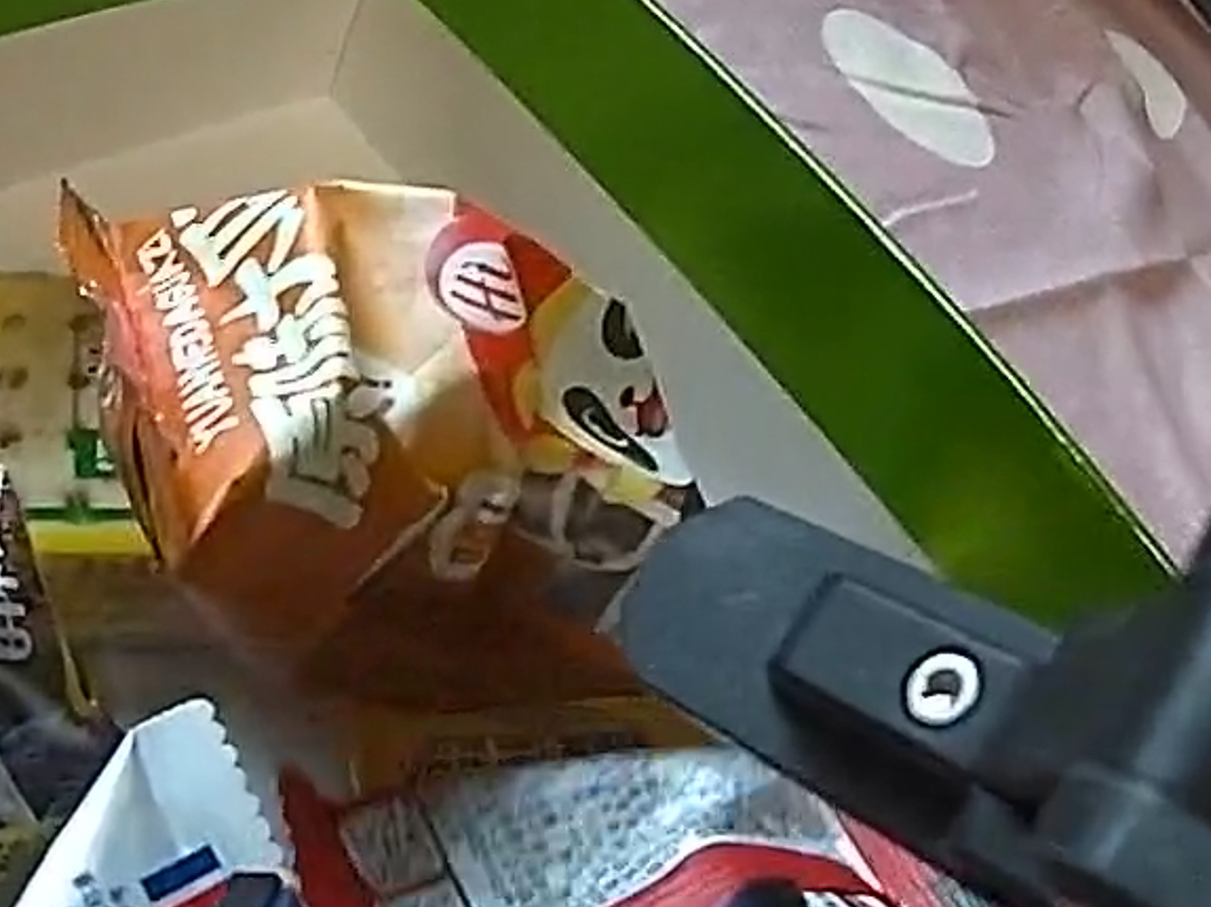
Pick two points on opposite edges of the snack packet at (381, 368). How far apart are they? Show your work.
Real size ≈ 5.8 cm
Endpoints: (377, 183), (389, 704)
Size in the image = √((389 - 377)² + (704 - 183)²) = 521 px
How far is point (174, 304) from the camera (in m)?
0.128
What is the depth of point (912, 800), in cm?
8.2
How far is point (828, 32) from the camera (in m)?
0.364
